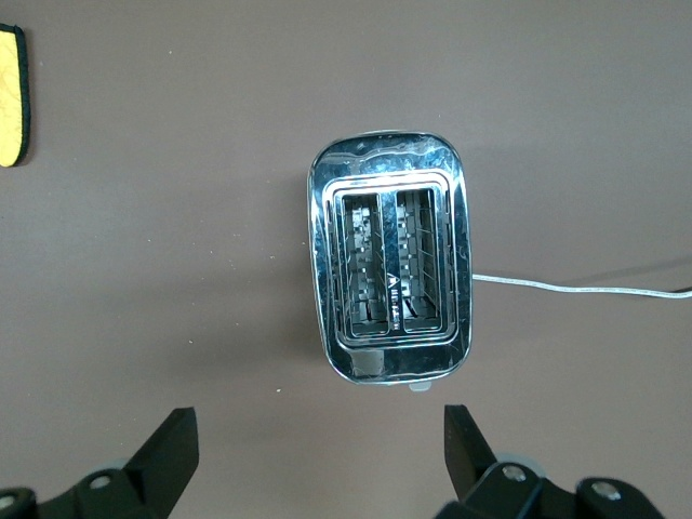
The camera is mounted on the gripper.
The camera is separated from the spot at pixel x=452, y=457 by 14.5 cm.
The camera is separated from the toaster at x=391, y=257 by 41.3 cm.
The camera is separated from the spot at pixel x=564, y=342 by 59.7 cm.
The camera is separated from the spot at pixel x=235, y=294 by 59.5 cm.
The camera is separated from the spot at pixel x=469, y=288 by 41.5 cm.
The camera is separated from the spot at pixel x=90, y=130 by 57.3 cm.
